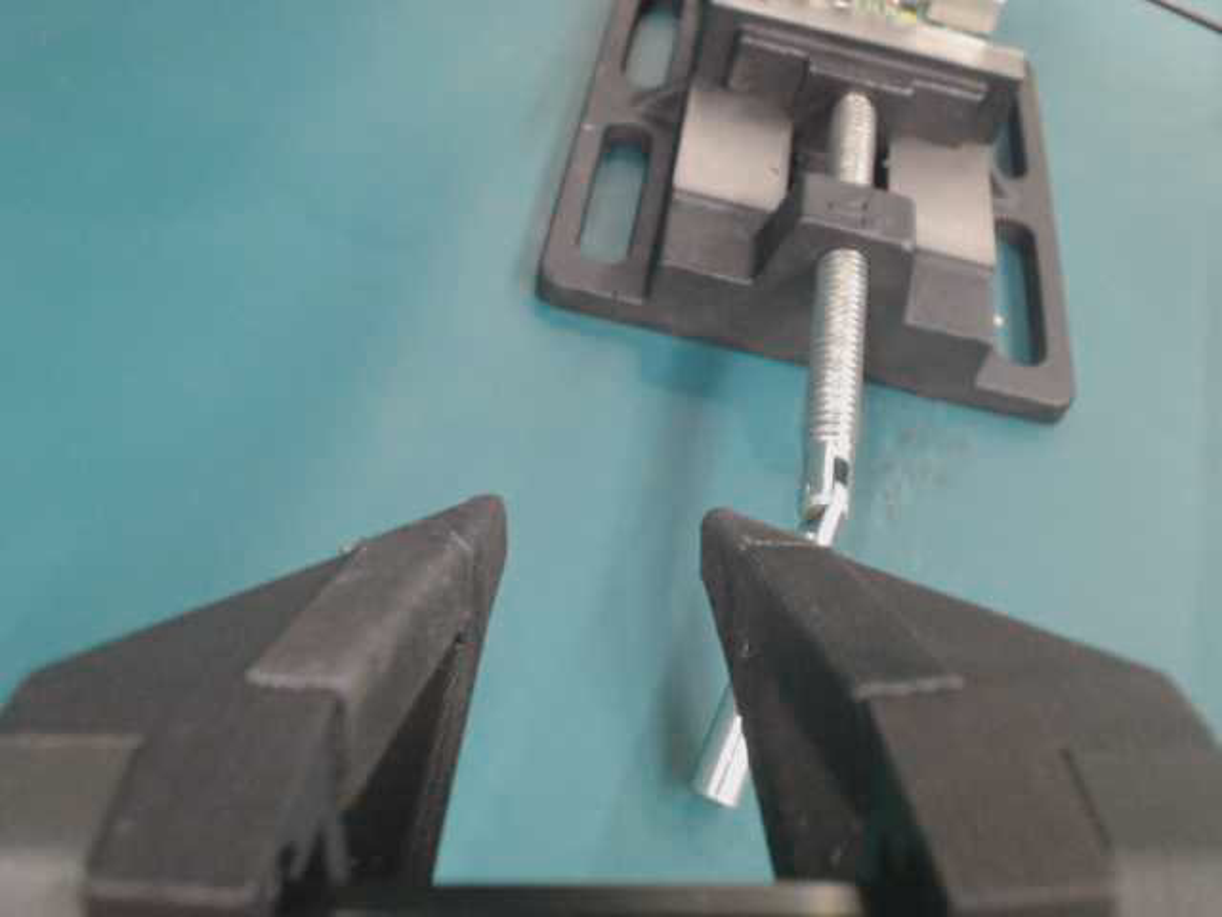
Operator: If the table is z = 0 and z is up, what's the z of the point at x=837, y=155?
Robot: Approx. 3.9 cm
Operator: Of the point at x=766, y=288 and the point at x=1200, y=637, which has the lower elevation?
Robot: The point at x=1200, y=637
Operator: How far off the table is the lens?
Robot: Approx. 26.4 cm
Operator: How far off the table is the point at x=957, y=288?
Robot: Approx. 2.5 cm
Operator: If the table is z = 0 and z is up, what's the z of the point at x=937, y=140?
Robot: Approx. 2.7 cm
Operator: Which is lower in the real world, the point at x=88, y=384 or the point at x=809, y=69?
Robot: The point at x=88, y=384
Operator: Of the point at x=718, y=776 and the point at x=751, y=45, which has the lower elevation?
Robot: The point at x=718, y=776
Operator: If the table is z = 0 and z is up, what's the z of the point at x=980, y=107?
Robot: Approx. 4.0 cm
